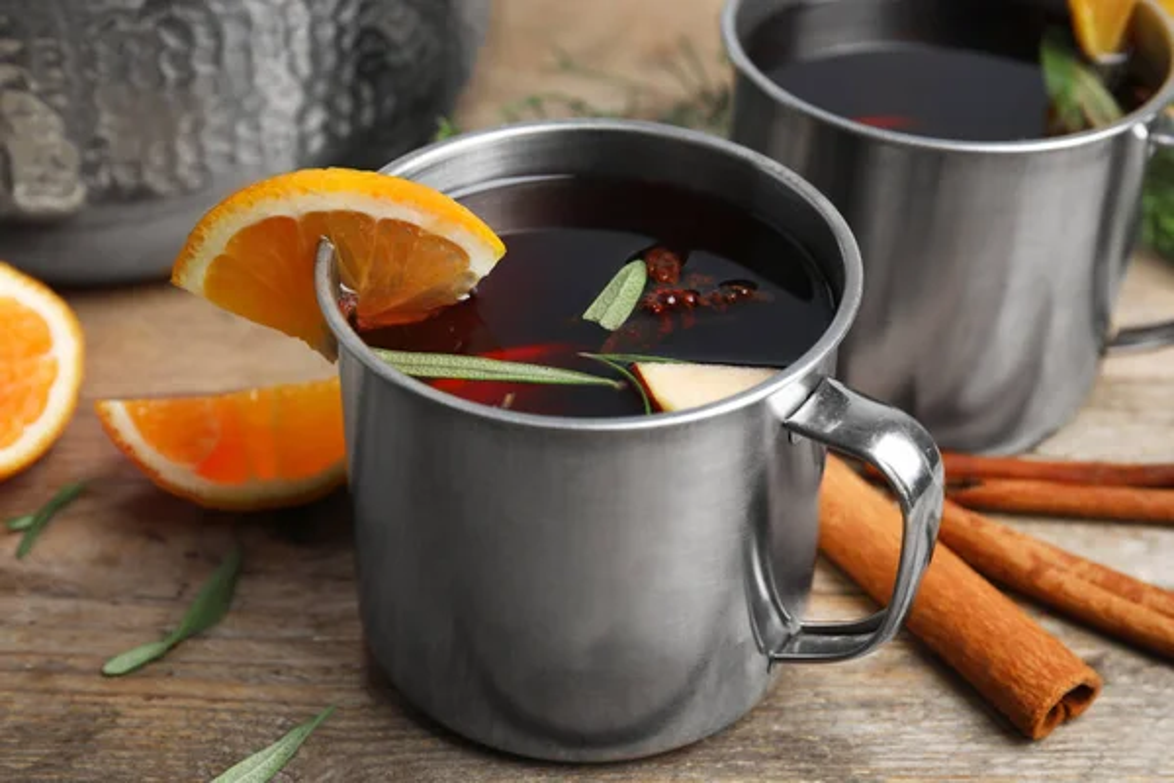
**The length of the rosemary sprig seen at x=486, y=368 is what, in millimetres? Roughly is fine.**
38mm.

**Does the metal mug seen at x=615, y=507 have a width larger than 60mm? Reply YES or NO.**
YES.

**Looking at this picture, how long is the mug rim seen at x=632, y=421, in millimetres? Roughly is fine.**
84mm.

